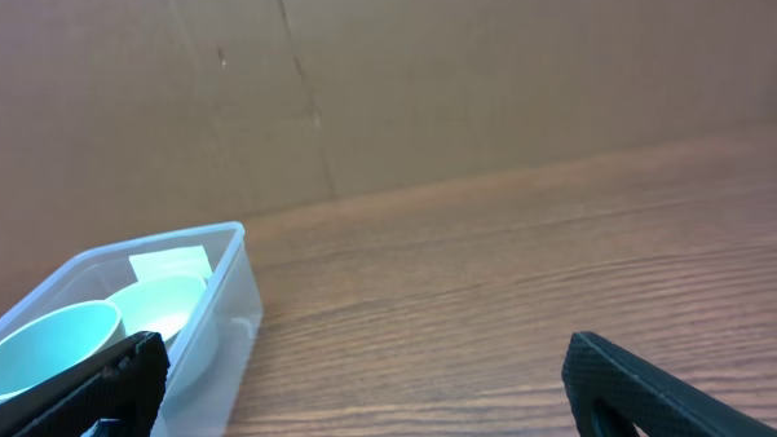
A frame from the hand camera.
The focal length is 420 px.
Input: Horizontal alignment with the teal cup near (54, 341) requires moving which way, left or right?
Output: My answer: left.
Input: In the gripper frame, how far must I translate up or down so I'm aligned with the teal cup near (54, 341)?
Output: Move 123 mm down.
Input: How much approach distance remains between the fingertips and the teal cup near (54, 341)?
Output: That'd be 134 mm.
